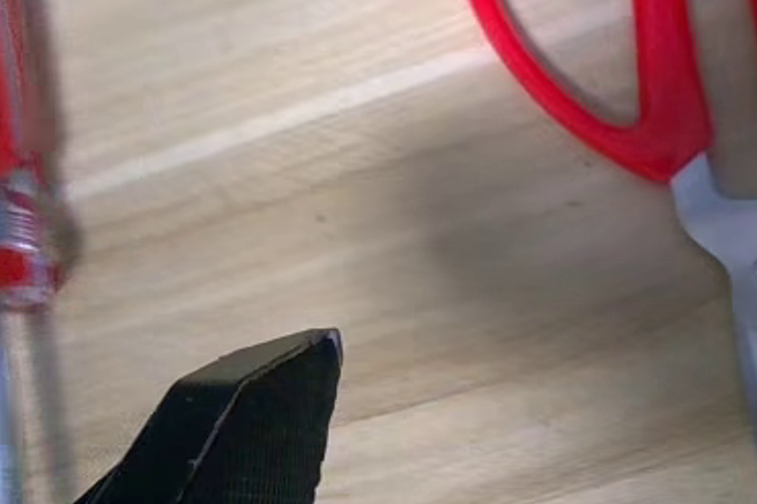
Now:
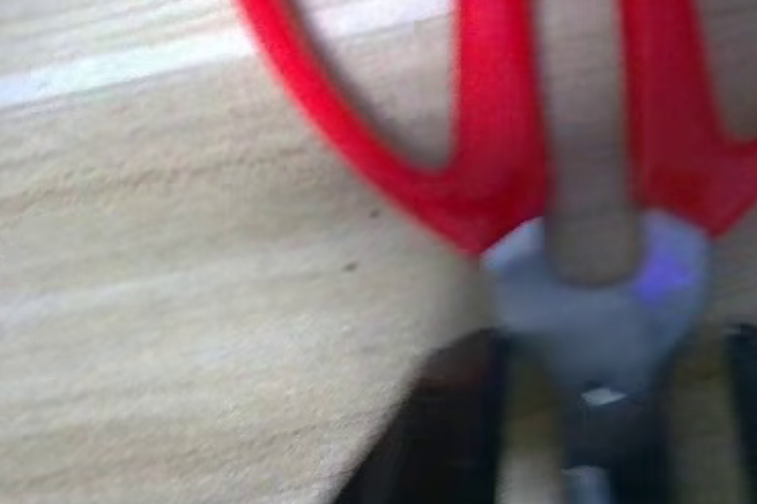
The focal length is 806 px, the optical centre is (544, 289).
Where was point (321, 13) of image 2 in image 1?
[537, 28]
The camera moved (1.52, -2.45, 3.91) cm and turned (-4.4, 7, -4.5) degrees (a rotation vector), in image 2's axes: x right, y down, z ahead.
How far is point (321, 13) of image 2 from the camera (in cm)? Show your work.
Match in image 1: (537, 28)
Lens distortion: small
With the camera's turn undone = (537, 28) rotated by (4.4, -7, 4.5) degrees = (460, -48)
Disparity in x = 460 - 321 = 139 px
Pixels from centre = 460 - 544 = -84 px
Depth = (focal length * move right - pixels from centre * move ahead) / disparity = (806 * 1.52 - (-84) * 3.91) / 139 = (1225.12 - (-328.44)) / 139 = 1553.56 / 139 = 11.2 cm
